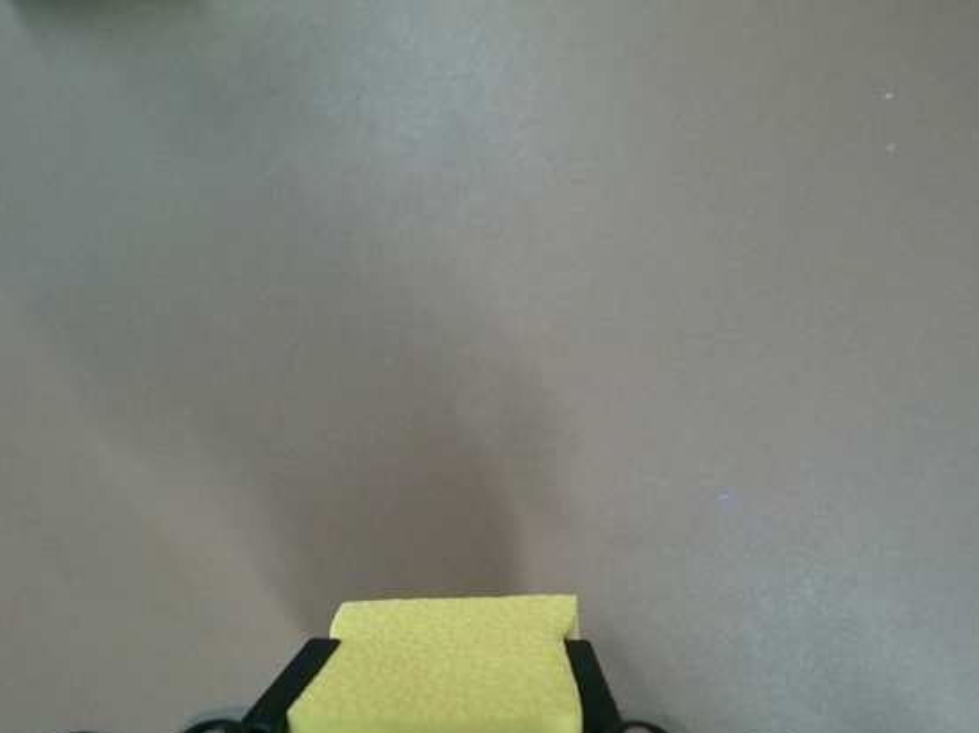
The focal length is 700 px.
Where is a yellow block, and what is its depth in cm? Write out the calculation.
Location: (435, 732)
Endpoints: (290, 726), (580, 726)
Size in pixels = 580 − 290 = 290 px
Physical size ≈ 5.4 cm
Distance = focal length × physical size / size in pixels = 700 × 5.4 / 290 = 13.0 cm
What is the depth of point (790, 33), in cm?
20.4
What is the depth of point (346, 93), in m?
0.22
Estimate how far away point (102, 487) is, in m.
0.24
